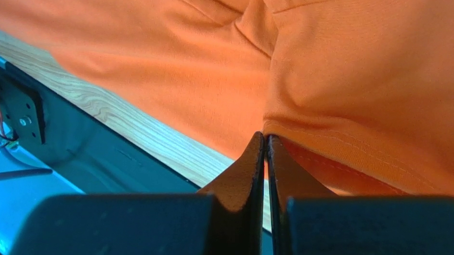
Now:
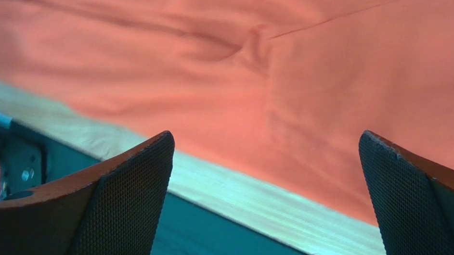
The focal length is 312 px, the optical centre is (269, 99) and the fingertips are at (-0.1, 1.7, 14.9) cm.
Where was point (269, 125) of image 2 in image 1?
[269, 118]
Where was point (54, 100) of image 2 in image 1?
[40, 49]
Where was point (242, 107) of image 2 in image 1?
[239, 90]
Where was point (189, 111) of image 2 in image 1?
[179, 85]
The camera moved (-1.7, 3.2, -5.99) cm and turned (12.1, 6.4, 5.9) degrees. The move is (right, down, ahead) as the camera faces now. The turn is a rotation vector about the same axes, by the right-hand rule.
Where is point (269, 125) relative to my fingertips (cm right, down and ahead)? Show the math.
Same point in image 1: (269, 118)
Lens distortion: small
Corrected for the turn = (269, 118) rotated by (-12.1, -6.4, -5.9) degrees = (239, 188)
Shift in y = 188 - 125 = 63 px
Pixels from centre = 188 - 99 = 89 px
Depth = (focal length * move down - pixels from centre * move ahead) / shift = (312 * 3.2 - 89 * (-5.99)) / 63 = (998.4 - (-533.11)) / 63 = 1531.51 / 63 = 24.3 cm
Right of the camera = (x - centre x) * depth / focal length = (269 - 269) * 24.3 / 312 = 0.0 cm
Down from the camera = (y - centre y) * depth / focal length = (125 - 99) * 24.3 / 312 = 2.0 cm
From the fingertips = (right, down, depth) - fingertips = (0.0, 2.0, 24.3) - (-0.1, 1.7, 14.9) = (0.1, 0.3, 9.4) cm
Between the fingers? no
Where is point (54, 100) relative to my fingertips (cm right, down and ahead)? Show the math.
Same point in image 1: (40, 49)
Lens distortion: small
Corrected for the turn = (40, 49) rotated by (-12.1, -6.4, -5.9) degrees = (-19, 142)
Shift in x = -19 - 54 = -73 px
Pixels from centre = -19 - 269 = -288 px
Depth = (focal length * move right - pixels from centre * move ahead) / shift = (312 * (-1.7) - (-288) * (-5.99)) / (-73) = (-530.4 - 1725.12) / (-73) = -2255.52 / (-73) = 30.9 cm
Right of the camera: about -21.6 cm
Down from the camera: about 0.1 cm
From the fingertips = (right, down, depth) - fingertips = (-21.6, 0.1, 30.9) - (-0.1, 1.7, 14.9) = (-21.5, -1.6, 16.0) cm
Between the fingers? no
